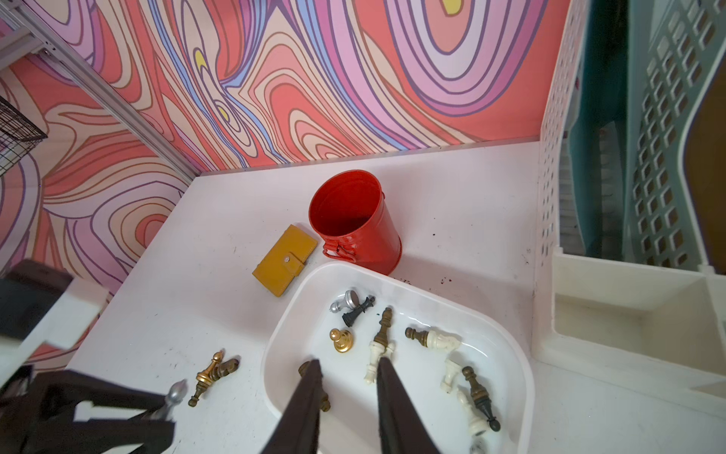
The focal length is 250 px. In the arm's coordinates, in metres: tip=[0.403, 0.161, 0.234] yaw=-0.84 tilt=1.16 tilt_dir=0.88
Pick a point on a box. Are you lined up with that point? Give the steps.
Box: pixel (275, 354)
Spot straight below the gripper: (425, 417)
Offset right in the picture ≈ -0.162 m
Offset up in the picture ≈ 0.058 m
Picture right, in the arm's axes = (cos(yaw), sin(yaw)) = (cos(-0.84), sin(-0.84)) = (0.667, -0.745)
Picture up, in the arm's axes = (-sin(yaw), cos(yaw)) = (0.745, 0.667)
Move = offset right * picture right + offset up * picture up = -0.162 * (0.667, -0.745) + 0.058 * (0.745, 0.667) = (-0.065, 0.159) m
Target = tip + move = (0.403, 0.161) + (-0.065, 0.159) = (0.338, 0.320) m
Distance to move = sqrt((-0.065)^2 + 0.159^2) = 0.172 m
Lined up (within 0.02 m)? 0.172 >= 0.02, so no
